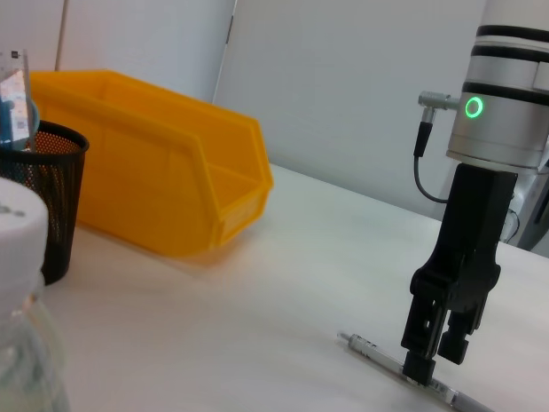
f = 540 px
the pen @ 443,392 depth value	39.1 centimeters
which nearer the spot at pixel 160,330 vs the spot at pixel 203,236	the spot at pixel 160,330
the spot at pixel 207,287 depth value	45.9 centimeters
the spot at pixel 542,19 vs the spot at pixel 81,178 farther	the spot at pixel 81,178
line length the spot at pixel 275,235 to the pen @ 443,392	26.6 centimeters
